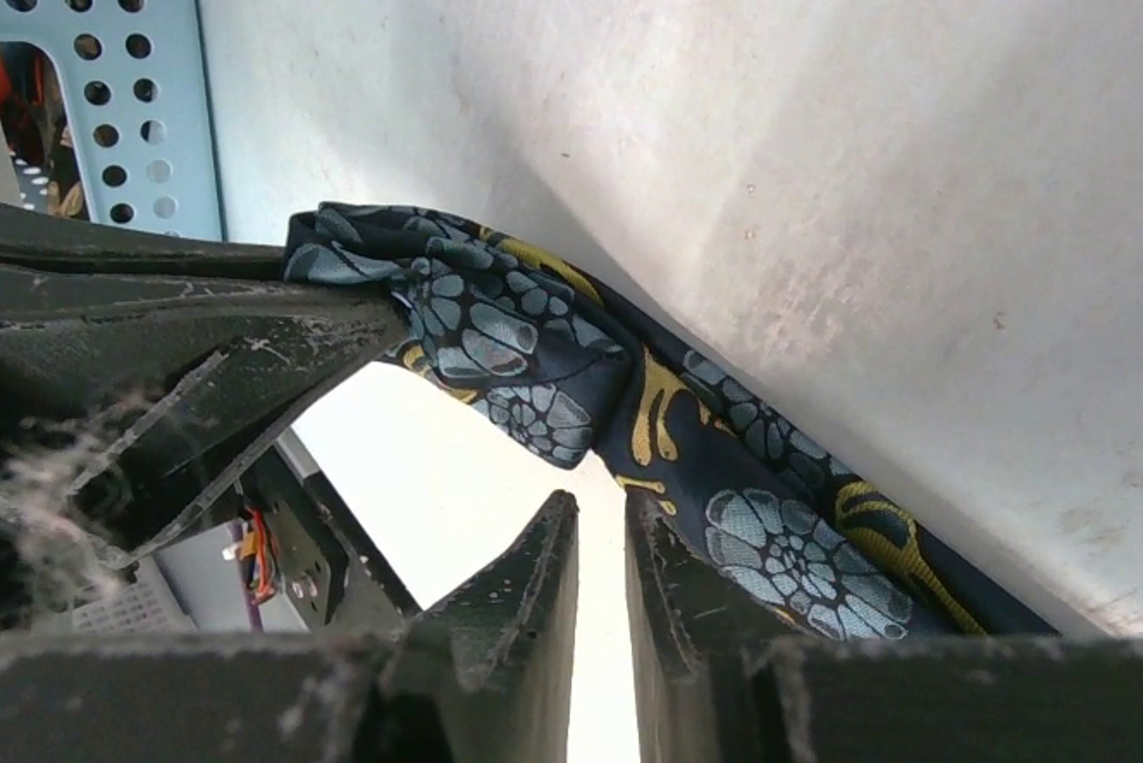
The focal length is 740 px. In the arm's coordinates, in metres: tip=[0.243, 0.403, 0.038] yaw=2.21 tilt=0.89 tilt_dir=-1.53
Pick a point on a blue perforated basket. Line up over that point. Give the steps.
Blue perforated basket: at (124, 155)
Going straight down, the gripper lands at: (648, 477)
Offset right in the picture ≈ -0.233 m
Offset up in the picture ≈ 0.056 m
Picture right, in the arm's axes = (cos(yaw), sin(yaw)) = (cos(2.21), sin(2.21)) = (-0.597, 0.803)
Picture up, in the arm's axes = (-sin(yaw), cos(yaw)) = (-0.803, -0.597)
Move = offset right × picture right + offset up × picture up = -0.233 × (-0.597, 0.803) + 0.056 × (-0.803, -0.597) = (0.094, -0.221) m
New position = tip + move = (0.243, 0.403) + (0.094, -0.221) = (0.337, 0.182) m
Distance to move = √(0.094² + (-0.221)²) = 0.240 m
Lined up before the move (within 0.02 m)? 0.240 ≥ 0.02, so no
